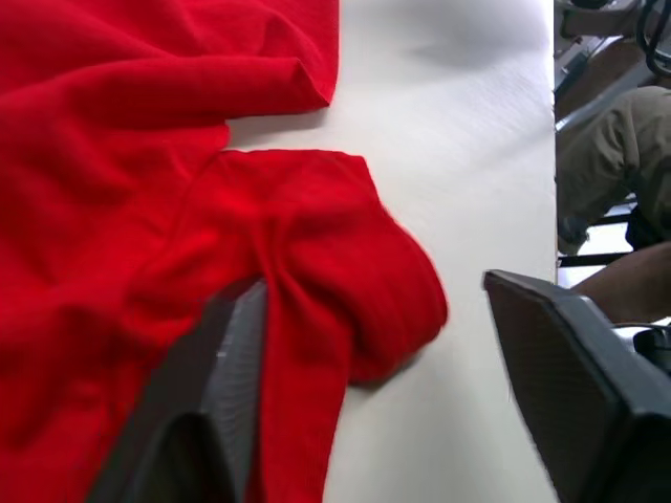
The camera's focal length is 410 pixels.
Estimate depth: pixel [647, 105].
About 0.755 metres
how far is it pixel [184, 90] to pixel [361, 368]
About 0.089 metres
Along the viewing direction, how far away is pixel [339, 228]?
About 0.105 metres
How far does the camera sit from pixel [606, 68]?
About 1.005 metres
